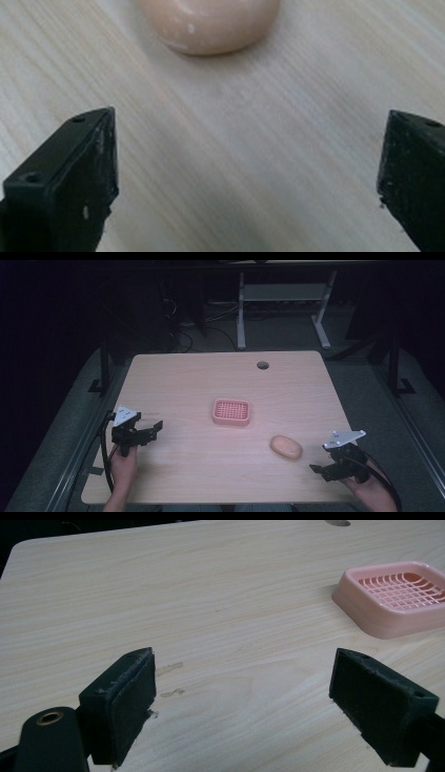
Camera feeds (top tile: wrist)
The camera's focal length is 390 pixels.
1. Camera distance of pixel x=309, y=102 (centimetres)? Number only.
15.2
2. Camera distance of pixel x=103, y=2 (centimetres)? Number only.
15.4
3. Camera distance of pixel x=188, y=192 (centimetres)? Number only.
14.0
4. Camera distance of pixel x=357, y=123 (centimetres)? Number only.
15.2
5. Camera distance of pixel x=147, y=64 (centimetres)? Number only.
15.0
